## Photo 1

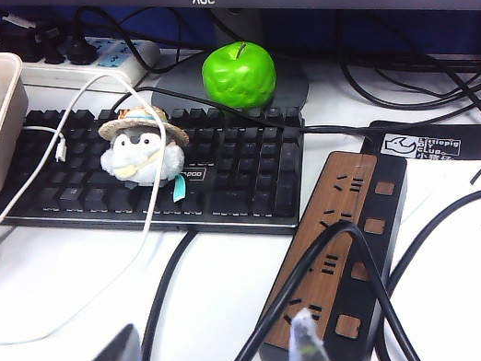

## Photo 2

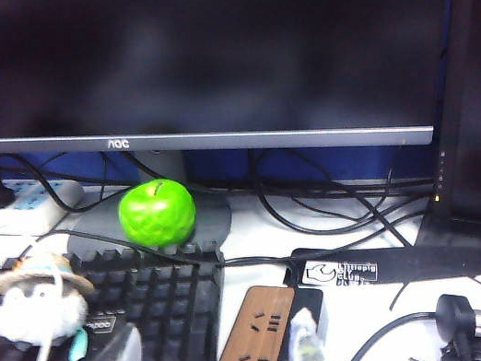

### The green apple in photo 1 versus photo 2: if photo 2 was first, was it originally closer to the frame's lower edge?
yes

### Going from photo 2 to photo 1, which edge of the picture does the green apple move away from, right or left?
left

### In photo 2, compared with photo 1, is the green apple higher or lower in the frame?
lower

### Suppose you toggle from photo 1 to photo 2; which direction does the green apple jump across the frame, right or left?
left

